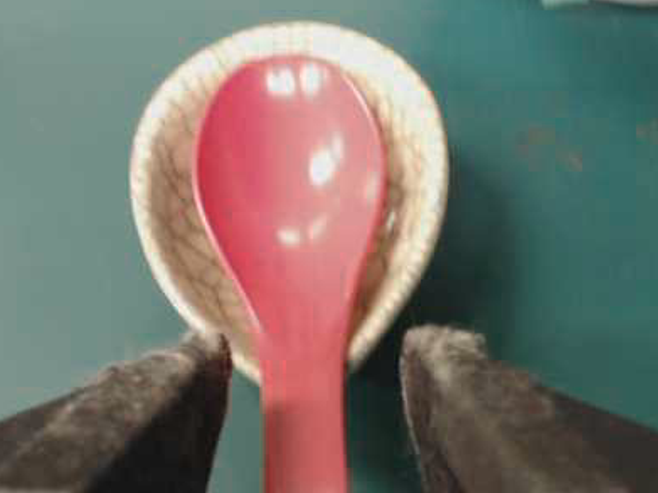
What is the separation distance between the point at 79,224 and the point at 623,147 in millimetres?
123

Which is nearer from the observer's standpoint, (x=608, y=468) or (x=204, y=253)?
(x=608, y=468)

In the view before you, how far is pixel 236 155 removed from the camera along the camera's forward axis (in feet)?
0.734

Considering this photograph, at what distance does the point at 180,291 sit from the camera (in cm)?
20.2

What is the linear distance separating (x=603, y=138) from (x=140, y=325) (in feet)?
0.365

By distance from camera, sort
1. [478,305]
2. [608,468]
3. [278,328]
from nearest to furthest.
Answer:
1. [608,468]
2. [278,328]
3. [478,305]

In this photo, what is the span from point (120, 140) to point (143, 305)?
1.99 inches

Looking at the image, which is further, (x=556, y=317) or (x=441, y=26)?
(x=441, y=26)

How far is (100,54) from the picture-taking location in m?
0.283

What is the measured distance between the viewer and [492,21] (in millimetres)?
278

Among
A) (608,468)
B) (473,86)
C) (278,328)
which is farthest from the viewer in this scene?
(473,86)

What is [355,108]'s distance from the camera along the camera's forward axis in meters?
0.222

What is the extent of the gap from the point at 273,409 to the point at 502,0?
14.8 cm

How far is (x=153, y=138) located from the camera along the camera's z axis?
0.222 meters

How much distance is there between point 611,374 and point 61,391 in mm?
109

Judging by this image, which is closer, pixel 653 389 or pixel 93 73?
pixel 653 389

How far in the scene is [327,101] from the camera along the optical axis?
0.226 m

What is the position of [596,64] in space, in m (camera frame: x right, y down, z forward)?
(0.064, -0.043, 0.265)

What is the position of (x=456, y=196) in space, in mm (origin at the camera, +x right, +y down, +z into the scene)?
(28, -11, 242)

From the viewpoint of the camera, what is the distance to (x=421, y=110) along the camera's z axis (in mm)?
220

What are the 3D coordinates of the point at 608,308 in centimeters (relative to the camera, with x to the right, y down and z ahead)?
(5.6, 1.3, 22.0)

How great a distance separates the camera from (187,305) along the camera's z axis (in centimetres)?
19.9
